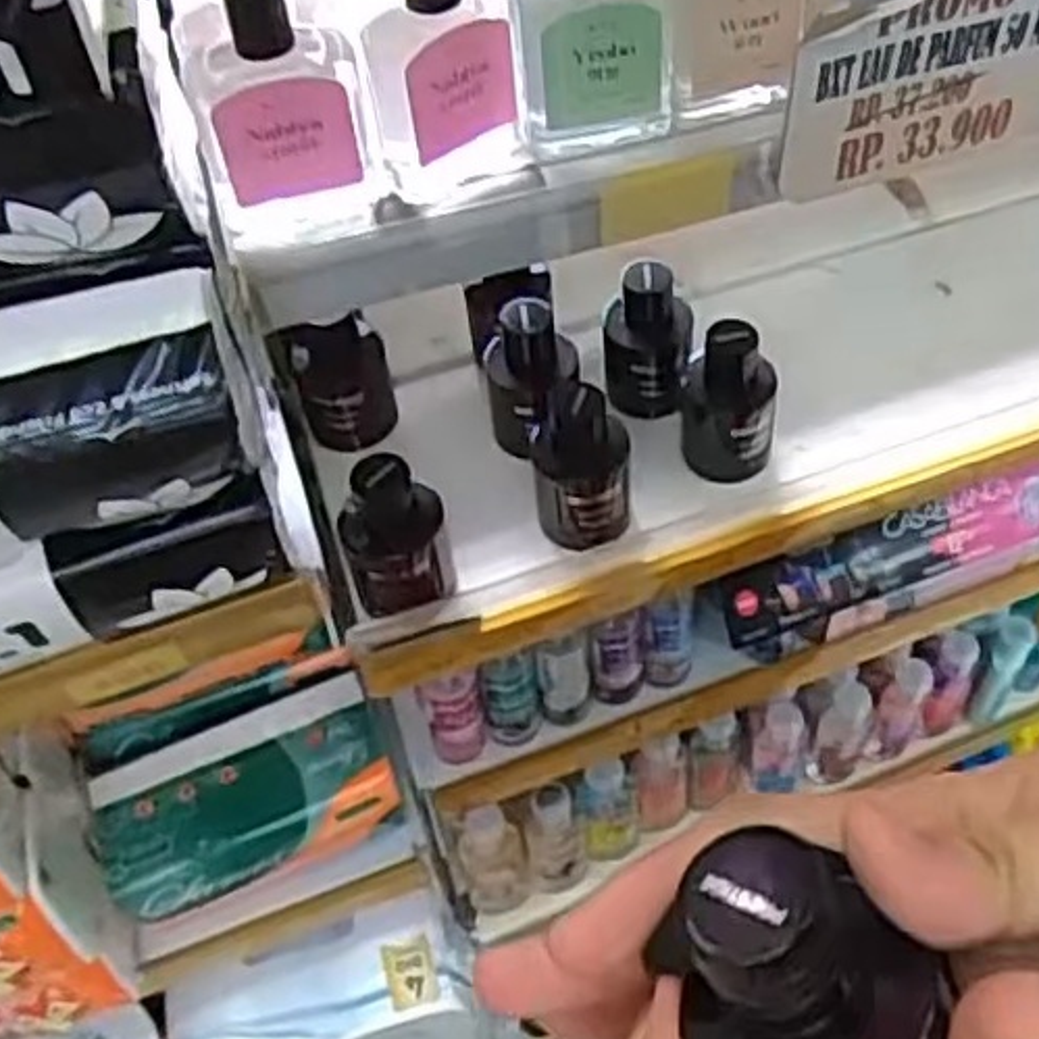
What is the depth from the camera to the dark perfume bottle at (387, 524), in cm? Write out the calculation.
Edge pixels: (389, 452), (389, 617)
Real span across the line of sight ~ 8.0 cm
Apparent span = 617 - 452 = 165 px
Focal length ~ 1250 px
Distance = focal length * real span / apparent span = 1250 * 8.0 / 165 = 60.6 cm
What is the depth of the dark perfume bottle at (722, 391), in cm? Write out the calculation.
Edge pixels: (735, 318), (722, 484)
Real span across the line of sight ~ 9.0 cm
Apparent span = sqrt((735 - 722)**2 + (484 - 318)**2) = 167 px
Distance = focal length * real span / apparent span = 1250 * 9.0 / 167 = 67.4 cm
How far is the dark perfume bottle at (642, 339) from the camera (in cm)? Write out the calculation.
Edge pixels: (648, 259), (648, 420)
Real span across the line of sight ~ 9.1 cm
Apparent span = 420 - 259 = 161 px
Distance = focal length * real span / apparent span = 1250 * 9.1 / 161 = 70.7 cm
